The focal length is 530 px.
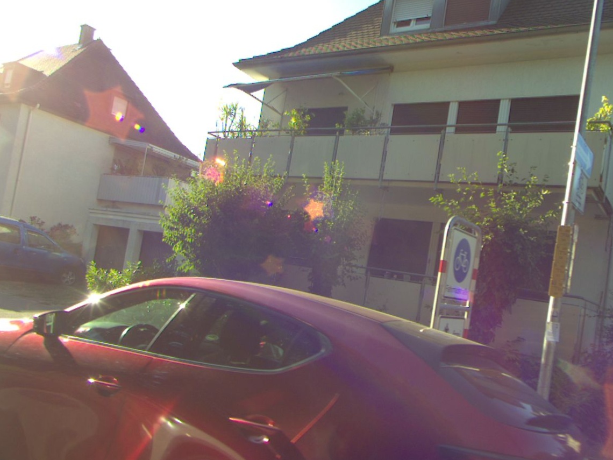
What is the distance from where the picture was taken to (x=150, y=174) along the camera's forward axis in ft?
99.4

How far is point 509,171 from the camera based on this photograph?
8.91m

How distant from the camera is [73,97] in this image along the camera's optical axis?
1083 inches

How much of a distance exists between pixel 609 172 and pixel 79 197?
81.2 feet

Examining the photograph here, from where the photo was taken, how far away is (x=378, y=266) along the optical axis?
41.5 feet

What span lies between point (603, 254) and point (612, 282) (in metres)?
0.53

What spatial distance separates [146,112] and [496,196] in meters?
25.8

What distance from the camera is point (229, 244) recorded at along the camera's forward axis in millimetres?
10590

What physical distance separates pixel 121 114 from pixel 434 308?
2437 centimetres

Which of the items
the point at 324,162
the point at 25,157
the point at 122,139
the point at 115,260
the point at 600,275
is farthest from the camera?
the point at 122,139

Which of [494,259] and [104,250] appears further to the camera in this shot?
[104,250]

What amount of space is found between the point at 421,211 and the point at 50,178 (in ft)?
66.2

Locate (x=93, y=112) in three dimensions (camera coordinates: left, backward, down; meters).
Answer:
(10.43, -28.00, -5.57)

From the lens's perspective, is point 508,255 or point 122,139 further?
point 122,139

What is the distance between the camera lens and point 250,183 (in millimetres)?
10428

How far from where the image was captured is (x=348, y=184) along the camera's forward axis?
1104cm

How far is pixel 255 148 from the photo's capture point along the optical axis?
12622mm

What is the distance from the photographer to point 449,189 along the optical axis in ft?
31.7

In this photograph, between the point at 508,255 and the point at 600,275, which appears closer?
the point at 508,255

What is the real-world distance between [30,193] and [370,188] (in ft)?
65.7

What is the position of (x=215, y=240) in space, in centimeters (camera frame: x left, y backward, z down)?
(168, -1024, 20)

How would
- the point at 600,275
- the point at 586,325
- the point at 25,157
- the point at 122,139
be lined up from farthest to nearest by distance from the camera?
the point at 122,139, the point at 25,157, the point at 600,275, the point at 586,325

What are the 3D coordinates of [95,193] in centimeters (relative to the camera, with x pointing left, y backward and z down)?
(1038, -2792, -169)
